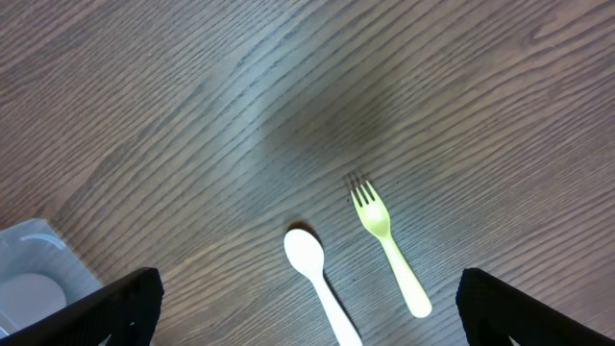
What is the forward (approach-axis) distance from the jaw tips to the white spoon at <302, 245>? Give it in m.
Approx. 0.164 m.
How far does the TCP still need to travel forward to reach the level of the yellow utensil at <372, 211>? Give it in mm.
That'd be 170 mm.
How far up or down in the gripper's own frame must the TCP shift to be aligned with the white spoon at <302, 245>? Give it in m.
The up/down move of the end effector in its own frame that lines it up with the white spoon at <302, 245> is 0.112 m down.
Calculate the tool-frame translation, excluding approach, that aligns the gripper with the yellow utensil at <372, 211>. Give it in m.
It's 0.060 m to the right and 0.079 m down in the gripper's frame.
